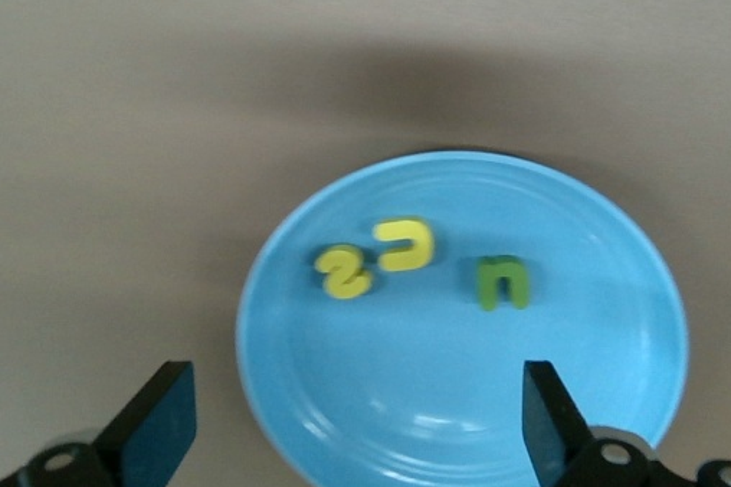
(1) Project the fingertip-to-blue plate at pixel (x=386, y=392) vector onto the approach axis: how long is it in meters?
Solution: 0.103 metres.
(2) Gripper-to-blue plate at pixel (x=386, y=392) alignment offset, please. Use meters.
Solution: Right: 0.005 metres, then down: 0.060 metres.
